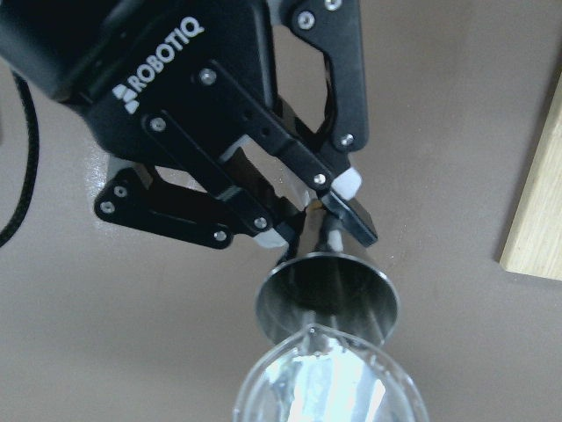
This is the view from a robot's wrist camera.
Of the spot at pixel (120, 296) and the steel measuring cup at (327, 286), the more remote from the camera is the spot at pixel (120, 296).
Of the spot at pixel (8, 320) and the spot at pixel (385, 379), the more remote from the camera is the spot at pixel (8, 320).
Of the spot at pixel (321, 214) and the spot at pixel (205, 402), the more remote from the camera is the spot at pixel (205, 402).
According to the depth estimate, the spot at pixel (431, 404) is 47.5 centimeters from the camera.
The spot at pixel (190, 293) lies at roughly 47.3 centimeters from the camera.
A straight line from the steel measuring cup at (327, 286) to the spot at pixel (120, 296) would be 40.3 centimeters long.
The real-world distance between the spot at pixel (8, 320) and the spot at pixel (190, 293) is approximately 25.5 centimeters.
